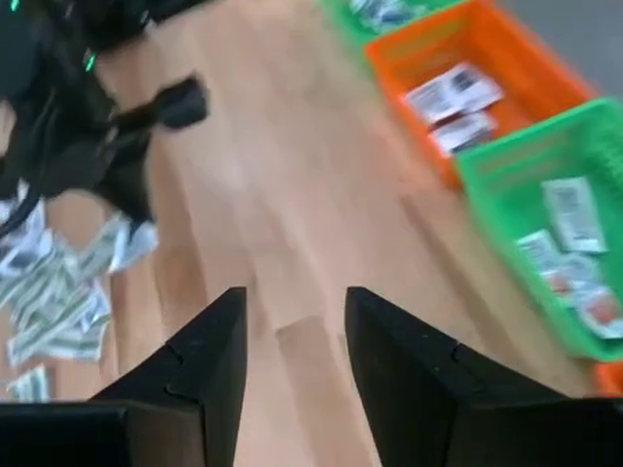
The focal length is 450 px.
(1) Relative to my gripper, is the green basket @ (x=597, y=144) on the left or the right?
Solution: The green basket @ (x=597, y=144)? right.
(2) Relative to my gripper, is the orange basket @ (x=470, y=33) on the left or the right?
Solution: The orange basket @ (x=470, y=33)? right.
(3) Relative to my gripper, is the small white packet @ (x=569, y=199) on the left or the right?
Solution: The small white packet @ (x=569, y=199)? right.
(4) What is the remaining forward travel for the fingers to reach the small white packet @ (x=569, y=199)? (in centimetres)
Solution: The small white packet @ (x=569, y=199) is 21.4 centimetres ahead.
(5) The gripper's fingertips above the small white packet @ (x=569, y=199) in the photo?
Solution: No.
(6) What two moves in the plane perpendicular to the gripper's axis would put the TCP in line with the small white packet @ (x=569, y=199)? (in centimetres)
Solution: The sideways and vertical offset from the gripper's axis to the small white packet @ (x=569, y=199) is 21.4 centimetres right and 3.9 centimetres down.
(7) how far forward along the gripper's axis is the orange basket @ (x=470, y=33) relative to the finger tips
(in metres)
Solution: 0.345 metres in the pointing direction.
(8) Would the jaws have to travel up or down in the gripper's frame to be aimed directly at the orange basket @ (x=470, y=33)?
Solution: For pointing at the orange basket @ (x=470, y=33), the required vertical shift in the tool frame is up.
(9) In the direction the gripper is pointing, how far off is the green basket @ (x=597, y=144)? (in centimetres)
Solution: 22.0 centimetres forward.
